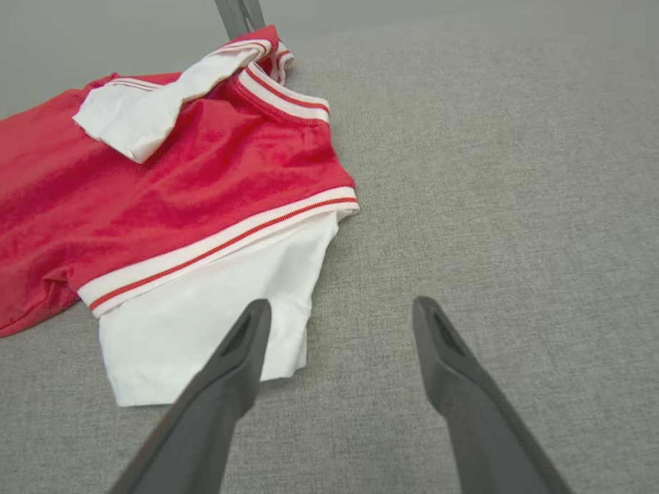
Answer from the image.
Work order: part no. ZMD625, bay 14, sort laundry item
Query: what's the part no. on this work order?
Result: ZMD625
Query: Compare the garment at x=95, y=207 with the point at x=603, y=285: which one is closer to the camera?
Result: The point at x=603, y=285.
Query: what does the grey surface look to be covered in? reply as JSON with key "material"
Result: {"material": "woven fabric"}
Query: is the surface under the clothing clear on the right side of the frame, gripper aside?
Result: yes, it's clear
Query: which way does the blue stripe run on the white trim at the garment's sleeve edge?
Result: The stripe on that white trim is red, not blue, and it runs along the length of the band.
